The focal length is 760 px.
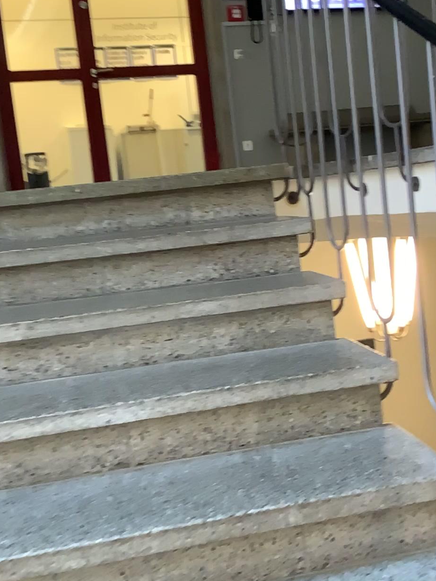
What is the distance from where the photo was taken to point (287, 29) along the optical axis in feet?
7.86

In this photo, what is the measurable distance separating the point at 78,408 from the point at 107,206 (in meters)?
0.99

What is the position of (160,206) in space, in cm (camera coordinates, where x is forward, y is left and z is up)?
(256, 20, 29)

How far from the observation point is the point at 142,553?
1.44 m

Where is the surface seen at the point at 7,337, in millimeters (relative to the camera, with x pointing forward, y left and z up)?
(1943, 537, -120)

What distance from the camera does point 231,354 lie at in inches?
78.3

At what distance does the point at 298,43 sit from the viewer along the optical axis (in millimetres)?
2380

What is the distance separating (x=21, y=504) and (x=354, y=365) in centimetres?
82

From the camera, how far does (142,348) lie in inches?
79.2

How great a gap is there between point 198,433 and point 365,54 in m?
1.21

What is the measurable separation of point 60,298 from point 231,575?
942mm

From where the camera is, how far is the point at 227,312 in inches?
79.7

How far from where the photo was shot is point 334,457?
1.66 m

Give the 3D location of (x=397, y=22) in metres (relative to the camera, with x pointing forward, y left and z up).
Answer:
(1.64, -0.40, 0.59)

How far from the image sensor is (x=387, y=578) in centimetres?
145

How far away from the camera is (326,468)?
1609 millimetres

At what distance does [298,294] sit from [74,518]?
0.87 meters

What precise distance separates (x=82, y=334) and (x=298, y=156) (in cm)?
101
